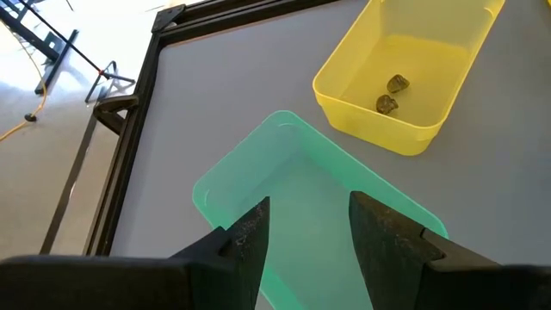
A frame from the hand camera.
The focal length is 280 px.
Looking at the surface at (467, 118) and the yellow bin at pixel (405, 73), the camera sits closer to the surface at (467, 118).
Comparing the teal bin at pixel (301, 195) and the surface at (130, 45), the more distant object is the surface at (130, 45).
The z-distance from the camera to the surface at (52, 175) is 1.68 meters.
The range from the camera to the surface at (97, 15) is 2.54 meters.
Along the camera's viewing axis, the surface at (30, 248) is 1.46 meters out.
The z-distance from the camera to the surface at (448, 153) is 0.28 meters.
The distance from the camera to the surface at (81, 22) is 2.55 meters.
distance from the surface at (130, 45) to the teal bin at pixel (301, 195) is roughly 2.37 meters
